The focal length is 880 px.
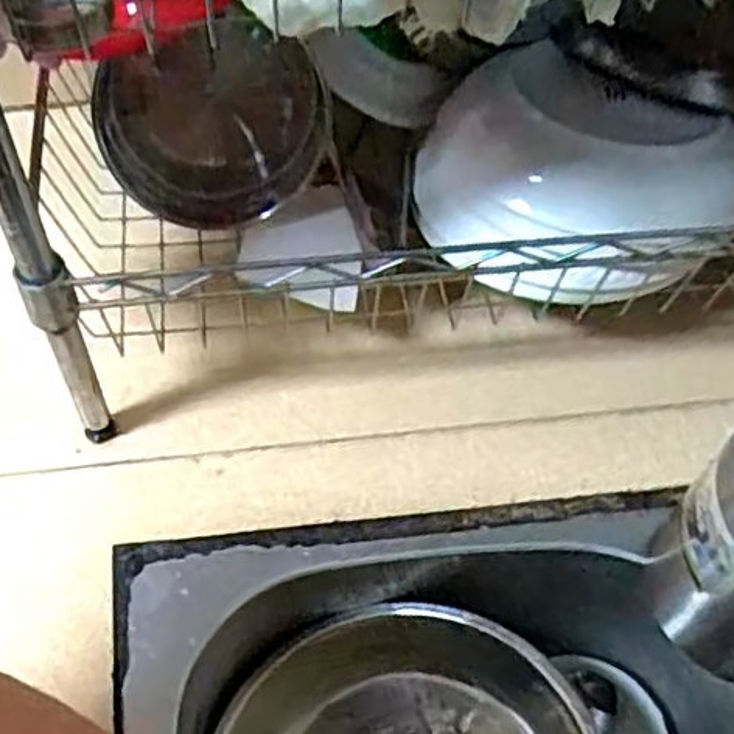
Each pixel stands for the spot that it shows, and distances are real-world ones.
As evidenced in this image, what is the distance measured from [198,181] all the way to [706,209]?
1.008ft

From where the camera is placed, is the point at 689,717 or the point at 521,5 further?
the point at 689,717

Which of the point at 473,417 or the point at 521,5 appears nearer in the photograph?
the point at 521,5

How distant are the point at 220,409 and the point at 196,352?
0.162 ft

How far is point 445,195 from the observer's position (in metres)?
0.56

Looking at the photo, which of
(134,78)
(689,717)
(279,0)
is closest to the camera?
(279,0)

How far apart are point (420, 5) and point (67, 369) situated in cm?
26.4

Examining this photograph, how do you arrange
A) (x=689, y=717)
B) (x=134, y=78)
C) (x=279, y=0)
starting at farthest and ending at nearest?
(x=689, y=717) → (x=134, y=78) → (x=279, y=0)

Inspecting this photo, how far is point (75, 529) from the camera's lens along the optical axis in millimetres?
510

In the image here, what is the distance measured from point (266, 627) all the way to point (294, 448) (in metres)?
0.12

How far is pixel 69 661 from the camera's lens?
46.9cm

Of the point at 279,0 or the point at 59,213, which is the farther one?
the point at 59,213

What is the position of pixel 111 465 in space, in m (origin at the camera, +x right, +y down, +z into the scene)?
(-0.163, 0.063, 0.537)

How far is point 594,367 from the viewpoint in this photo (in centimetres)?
60.2

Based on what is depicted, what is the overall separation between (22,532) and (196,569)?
10.9 centimetres

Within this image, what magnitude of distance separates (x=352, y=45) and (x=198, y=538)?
308mm

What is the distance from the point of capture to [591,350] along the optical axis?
24.02 inches

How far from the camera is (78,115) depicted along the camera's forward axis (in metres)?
0.55

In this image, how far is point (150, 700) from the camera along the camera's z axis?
0.46 m

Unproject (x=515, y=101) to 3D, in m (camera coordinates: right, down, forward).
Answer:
(0.085, -0.156, 0.561)

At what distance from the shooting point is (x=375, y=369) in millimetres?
587

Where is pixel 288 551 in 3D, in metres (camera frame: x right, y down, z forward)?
(-0.049, 0.111, 0.517)

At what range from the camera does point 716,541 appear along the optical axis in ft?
1.44
